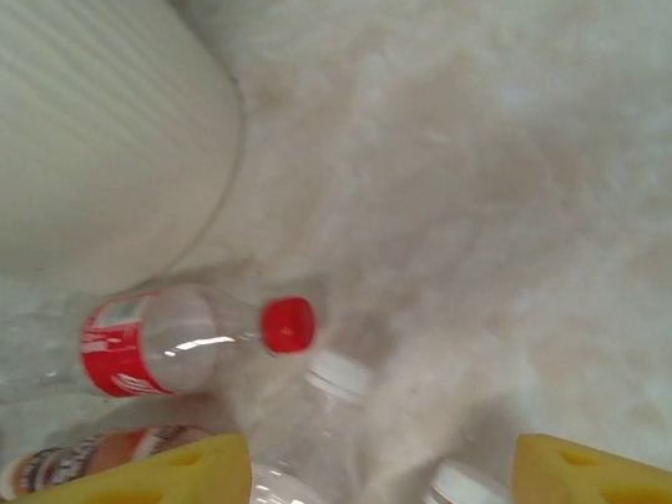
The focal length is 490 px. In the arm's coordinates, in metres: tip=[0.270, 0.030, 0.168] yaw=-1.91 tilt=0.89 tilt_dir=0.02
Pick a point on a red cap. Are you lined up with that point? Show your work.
Red cap: pixel (288, 317)
Spot straight below the gripper: (513, 456)
Error right in the image ≈ -0.098 m
Error up in the image ≈ 0.068 m
Image right, in the arm's axes = (cos(yaw), sin(yaw)) = (cos(-1.91), sin(-1.91)) = (-0.333, -0.943)
Image up, in the arm's axes = (-sin(yaw), cos(yaw)) = (0.943, -0.333)
Move = error right * image right + error up * image up = -0.098 * (-0.333, -0.943) + 0.068 * (0.943, -0.333) = (0.097, 0.070) m
New position = tip + move = (0.270, 0.030) + (0.097, 0.070) = (0.367, 0.100) m
Distance to move = sqrt(0.097^2 + 0.070^2) = 0.120 m
Lined up (within 0.02 m)? 0.120 >= 0.02, so no
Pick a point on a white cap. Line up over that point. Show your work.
White cap: pixel (466, 488)
Spot straight below the gripper: (513, 456)
Error right in the image ≈ -0.011 m
Error up in the image ≈ -0.011 m
Image right, in the arm's axes = (cos(yaw), sin(yaw)) = (cos(-1.91), sin(-1.91)) = (-0.333, -0.943)
Image up, in the arm's axes = (-sin(yaw), cos(yaw)) = (0.943, -0.333)
Move = error right * image right + error up * image up = -0.011 * (-0.333, -0.943) + (-0.011) * (0.943, -0.333) = (-0.007, 0.014) m
New position = tip + move = (0.270, 0.030) + (-0.007, 0.014) = (0.263, 0.044) m
Distance to move = sqrt((-0.007)^2 + 0.014^2) = 0.016 m
Lined up before moving (within 0.02 m)? 0.016 < 0.02, so yes
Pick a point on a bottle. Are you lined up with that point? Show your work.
Bottle: pixel (158, 341)
Spot straight below the gripper: (513, 456)
Error right in the image ≈ -0.169 m
Error up in the image ≈ 0.059 m
Image right, in the arm's axes = (cos(yaw), sin(yaw)) = (cos(-1.91), sin(-1.91)) = (-0.333, -0.943)
Image up, in the arm's axes = (-sin(yaw), cos(yaw)) = (0.943, -0.333)
Move = error right * image right + error up * image up = -0.169 * (-0.333, -0.943) + 0.059 * (0.943, -0.333) = (0.112, 0.140) m
New position = tip + move = (0.270, 0.030) + (0.112, 0.140) = (0.382, 0.170) m
Distance to move = sqrt(0.112^2 + 0.140^2) = 0.179 m
Lined up (within 0.02 m)? 0.179 >= 0.02, so no
